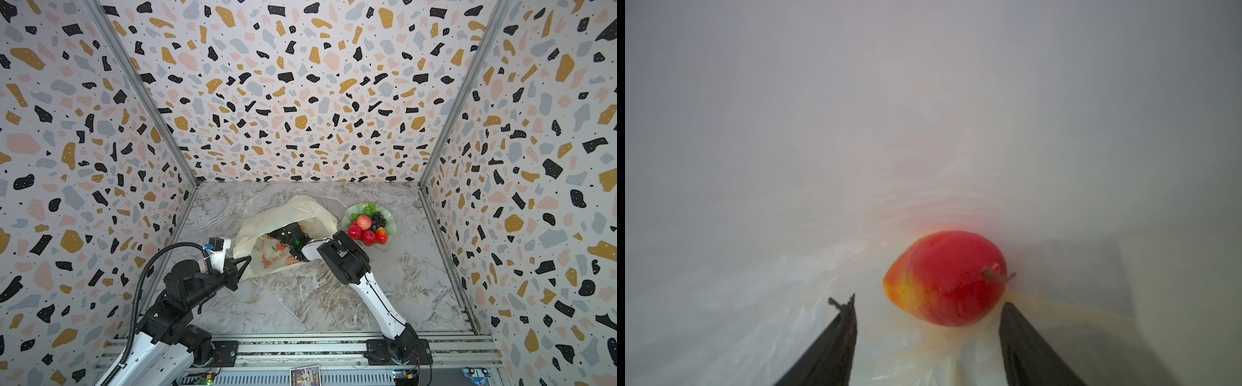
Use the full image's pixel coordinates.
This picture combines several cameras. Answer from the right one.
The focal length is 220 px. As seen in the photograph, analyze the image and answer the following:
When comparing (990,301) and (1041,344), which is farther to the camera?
(990,301)

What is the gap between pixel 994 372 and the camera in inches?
4.36

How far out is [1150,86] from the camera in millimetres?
95

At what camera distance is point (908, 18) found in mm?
257

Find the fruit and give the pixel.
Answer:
[945,278]

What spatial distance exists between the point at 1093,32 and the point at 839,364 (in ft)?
0.685

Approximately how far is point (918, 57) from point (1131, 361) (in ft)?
0.910

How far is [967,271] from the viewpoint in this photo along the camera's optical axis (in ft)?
0.349

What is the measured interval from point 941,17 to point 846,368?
30.2 centimetres

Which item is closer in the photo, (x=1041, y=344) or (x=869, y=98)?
(x=1041, y=344)

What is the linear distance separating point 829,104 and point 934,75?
134mm

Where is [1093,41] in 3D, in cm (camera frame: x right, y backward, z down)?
(10.0, -13.0, -8.5)

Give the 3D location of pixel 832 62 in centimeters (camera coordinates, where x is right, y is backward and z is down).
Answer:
(-12.2, -27.4, -15.3)

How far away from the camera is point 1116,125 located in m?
0.102

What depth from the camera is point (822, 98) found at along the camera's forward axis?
27.3cm

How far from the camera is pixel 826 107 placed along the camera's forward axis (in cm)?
26.9

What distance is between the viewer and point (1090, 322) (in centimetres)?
8.4
